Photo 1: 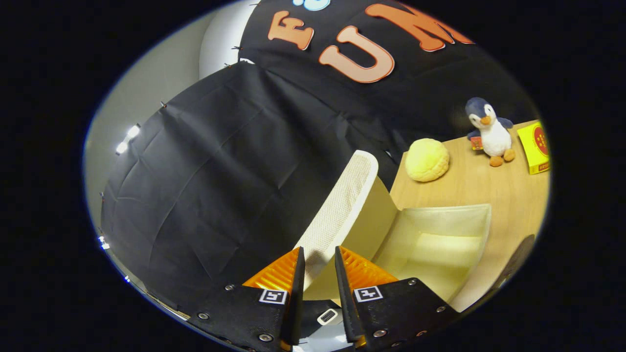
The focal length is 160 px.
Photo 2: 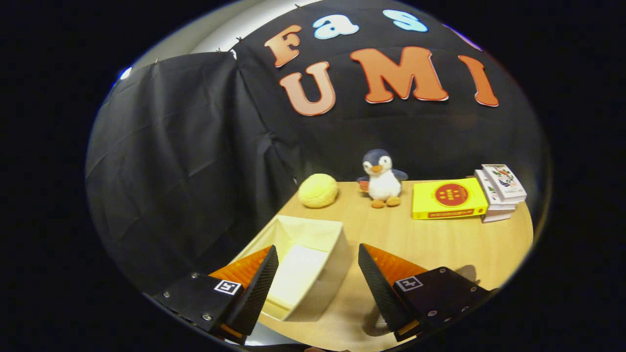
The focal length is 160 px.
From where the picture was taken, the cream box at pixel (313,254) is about 16 inches away.
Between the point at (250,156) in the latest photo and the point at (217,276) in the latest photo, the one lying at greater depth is the point at (250,156) in the latest photo.
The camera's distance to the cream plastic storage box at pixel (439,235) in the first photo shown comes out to 11 inches.
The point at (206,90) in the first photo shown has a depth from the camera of 26 inches.
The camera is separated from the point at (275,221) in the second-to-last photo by 30 inches.
